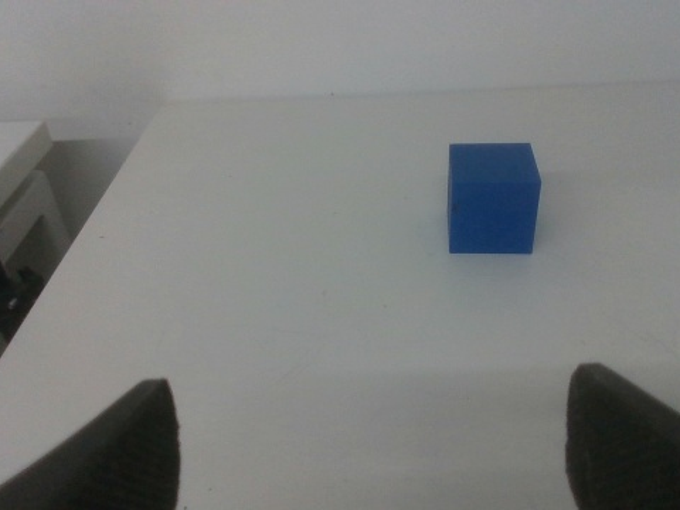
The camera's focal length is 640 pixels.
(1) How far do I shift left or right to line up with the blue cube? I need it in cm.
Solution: 7.2 centimetres right.
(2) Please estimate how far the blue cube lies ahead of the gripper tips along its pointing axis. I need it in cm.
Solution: 24.7 centimetres.
